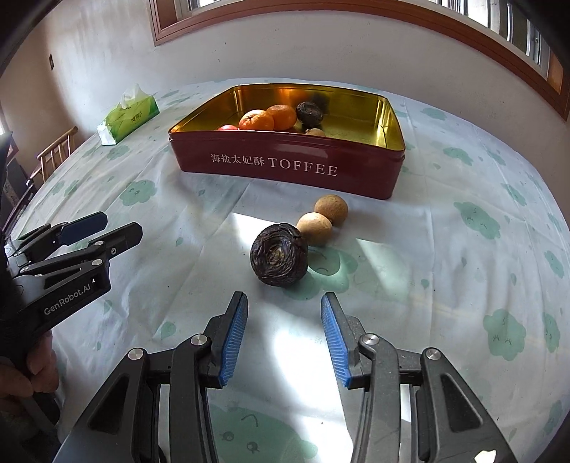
Along the viewing direction, how far away is the red tin seen at column 292, row 164 in metres? Just the number. -> 0.182
does the camera sit more than 0.27 metres from the counter seen at column 445, row 249 -> No
What is the Euclidean distance between the counter seen at column 445, row 249 and the red tin seen at column 292, row 164 in metres? Just the number. -> 0.151
